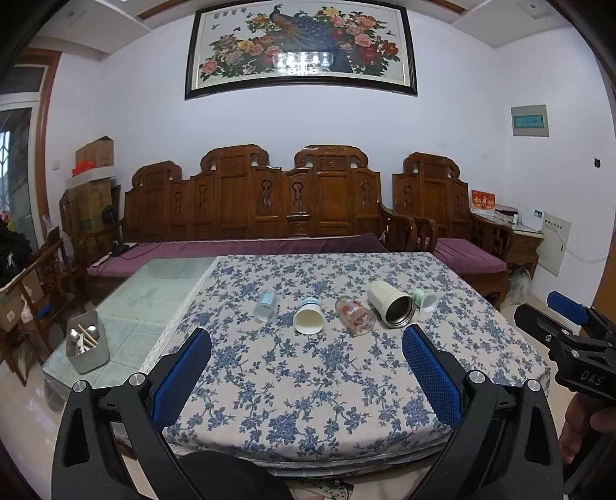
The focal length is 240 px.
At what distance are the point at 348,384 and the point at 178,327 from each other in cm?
44.8

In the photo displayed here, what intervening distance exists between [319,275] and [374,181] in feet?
3.53

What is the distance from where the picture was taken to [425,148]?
1536 mm

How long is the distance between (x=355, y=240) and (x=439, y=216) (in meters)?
0.77

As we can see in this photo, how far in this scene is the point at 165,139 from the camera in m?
1.48

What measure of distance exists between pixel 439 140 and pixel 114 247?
9.010ft

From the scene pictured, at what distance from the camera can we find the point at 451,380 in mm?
69

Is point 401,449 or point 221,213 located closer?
point 401,449

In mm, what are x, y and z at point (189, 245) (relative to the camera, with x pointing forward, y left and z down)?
(1495, 813, -107)

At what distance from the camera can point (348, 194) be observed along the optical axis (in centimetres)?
160.7

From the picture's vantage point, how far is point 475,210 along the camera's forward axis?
1.59 meters

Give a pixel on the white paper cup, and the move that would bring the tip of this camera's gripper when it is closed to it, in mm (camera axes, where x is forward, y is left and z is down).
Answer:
[308, 320], offset (410, -3, 103)

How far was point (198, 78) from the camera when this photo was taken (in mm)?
1294

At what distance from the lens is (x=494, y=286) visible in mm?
1151

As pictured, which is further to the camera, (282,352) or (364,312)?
(364,312)

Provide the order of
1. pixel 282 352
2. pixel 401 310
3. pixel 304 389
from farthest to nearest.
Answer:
pixel 401 310 > pixel 282 352 > pixel 304 389

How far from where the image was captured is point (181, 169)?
1.57 metres

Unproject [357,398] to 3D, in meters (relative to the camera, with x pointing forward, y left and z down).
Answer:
(0.371, -0.091, 0.249)
